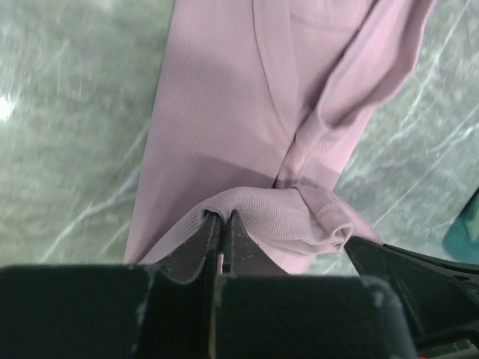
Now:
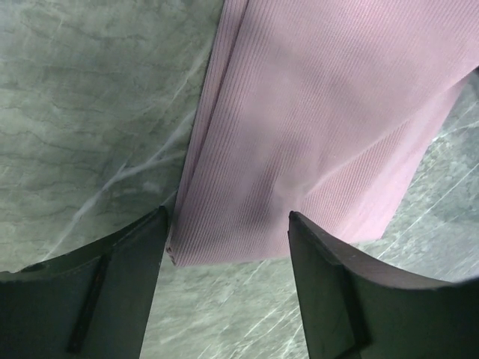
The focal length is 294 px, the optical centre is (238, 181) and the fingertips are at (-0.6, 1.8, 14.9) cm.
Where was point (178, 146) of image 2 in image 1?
[129, 191]
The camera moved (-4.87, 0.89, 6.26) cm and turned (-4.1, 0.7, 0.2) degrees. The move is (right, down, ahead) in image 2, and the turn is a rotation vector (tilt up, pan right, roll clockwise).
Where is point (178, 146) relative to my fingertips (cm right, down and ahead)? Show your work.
Match in image 1: (129, 191)
Lens distortion: small
Without the rotation = (129, 191) rotated by (4.1, -0.7, -0.2) degrees = (125, 170)
Shift in x = 125 − 178 = -53 px
Pixels from centre = 125 − 238 = -113 px
Depth = (focal length × move right − pixels from centre × move ahead) ÷ shift = (294 × (-4.87) − (-113) × 6.26) ÷ (-53) = (-1431.78 − (-707.38)) ÷ (-53) = -724.4 ÷ (-53) = 13.7 cm
Right of the camera = (x − centre x) × depth ÷ focal length = (178 − 238) × 13.7 ÷ 294 = -2.8 cm
Down from the camera = (y − centre y) × depth ÷ focal length = (146 − 181) × 13.7 ÷ 294 = -1.6 cm
Offset = (right, down, depth) − fingertips = (-2.8, -1.6, 13.7) − (-0.6, 1.8, 14.9) = (-2.2, -3.4, -1.2) cm
Between the fingers? no
